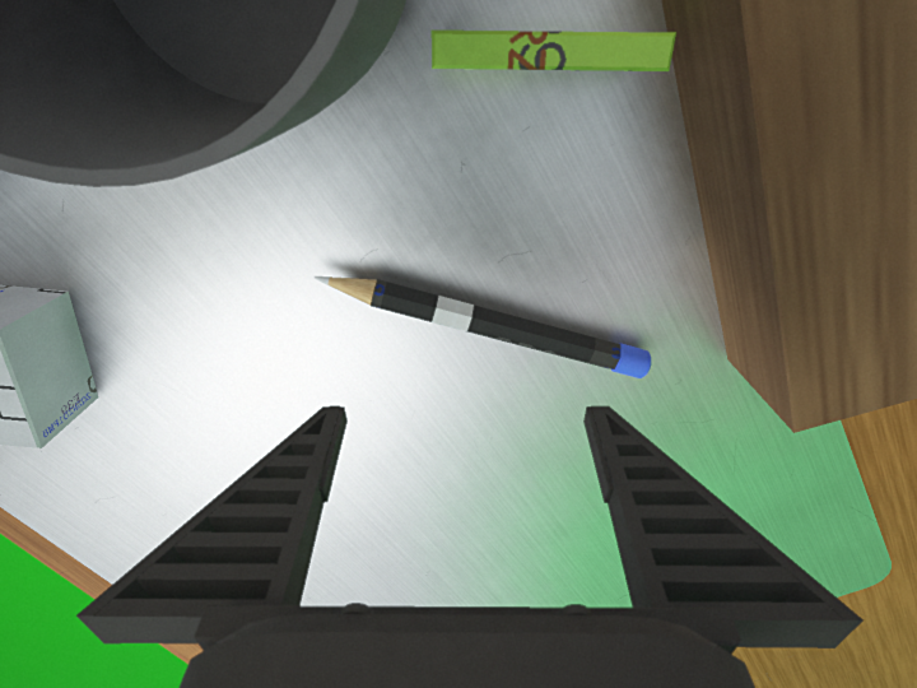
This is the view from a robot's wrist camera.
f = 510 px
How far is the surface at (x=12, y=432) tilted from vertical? roughly 90°
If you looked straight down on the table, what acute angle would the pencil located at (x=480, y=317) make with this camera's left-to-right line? roughly 16°
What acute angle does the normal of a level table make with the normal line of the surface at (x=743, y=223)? roughly 90°
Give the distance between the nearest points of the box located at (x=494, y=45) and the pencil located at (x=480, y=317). roughly 6.6 cm
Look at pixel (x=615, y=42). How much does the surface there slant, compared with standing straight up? roughly 89°
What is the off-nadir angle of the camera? roughly 28°
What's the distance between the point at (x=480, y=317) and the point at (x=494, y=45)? roughly 8.3 cm
